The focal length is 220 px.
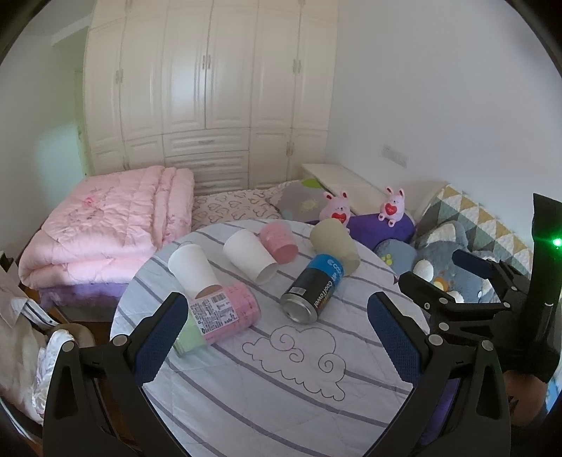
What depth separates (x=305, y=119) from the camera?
1870 mm

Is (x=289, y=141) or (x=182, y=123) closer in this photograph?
(x=182, y=123)

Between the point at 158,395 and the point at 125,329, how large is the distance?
127 mm

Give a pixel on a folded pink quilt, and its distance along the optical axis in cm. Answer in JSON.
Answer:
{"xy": [102, 224], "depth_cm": 72.2}

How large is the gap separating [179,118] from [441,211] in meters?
1.965

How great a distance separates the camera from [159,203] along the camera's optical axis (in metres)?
0.993

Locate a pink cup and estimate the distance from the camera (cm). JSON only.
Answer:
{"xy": [279, 242], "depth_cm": 40.2}

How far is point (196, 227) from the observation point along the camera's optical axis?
1.222 meters

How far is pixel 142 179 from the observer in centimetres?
112.8

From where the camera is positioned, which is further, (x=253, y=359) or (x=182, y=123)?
(x=182, y=123)

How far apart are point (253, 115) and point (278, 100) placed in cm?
26.4

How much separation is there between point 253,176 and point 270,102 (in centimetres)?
73.9

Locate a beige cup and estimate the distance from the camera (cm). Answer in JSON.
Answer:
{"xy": [335, 245], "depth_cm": 38.7}

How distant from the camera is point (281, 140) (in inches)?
75.91

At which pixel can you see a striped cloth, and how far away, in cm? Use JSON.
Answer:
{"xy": [281, 387], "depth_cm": 22.6}

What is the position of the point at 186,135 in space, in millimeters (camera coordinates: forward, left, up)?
(1651, 784, 837)

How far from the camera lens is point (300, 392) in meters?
0.220

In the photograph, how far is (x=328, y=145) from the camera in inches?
79.53

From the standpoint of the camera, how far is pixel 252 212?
55.30 inches

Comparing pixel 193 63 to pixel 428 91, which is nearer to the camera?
pixel 428 91

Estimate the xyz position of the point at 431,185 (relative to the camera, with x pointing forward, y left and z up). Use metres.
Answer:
(0.968, -0.875, 0.257)
